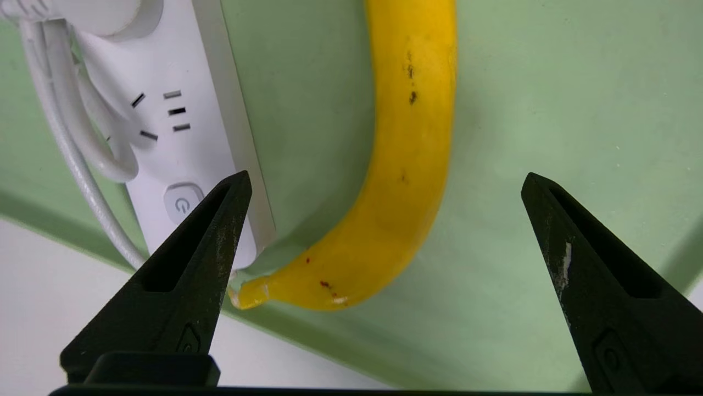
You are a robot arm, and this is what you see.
> Any idea how far the surface at (428, 94) is from the surface at (230, 310)? I need it in inches. Digits only.
5.8
> What depth would a depth sensor at the camera report for the surface at (81, 116)? I need it in inches. Digits only.
4.5
> please estimate depth for the surface at (545, 94)
I need it in inches. Digits only.
6.3
> Give me the depth of the surface at (272, 152). I need it in inches. Digits only.
6.8
> Based on this photo, what's the distance between the surface at (84, 344) and the surface at (545, 94)? I need it in inches. Digits only.
7.1
> For this image, determine the depth of the surface at (230, 310). I need it in inches. Digits only.
7.4
> what depth is the surface at (428, 94) at
I need it in inches. Digits only.
4.9
> The surface at (84, 344) vs the surface at (406, 340): is the first one farther from the camera? (Y/N)
N
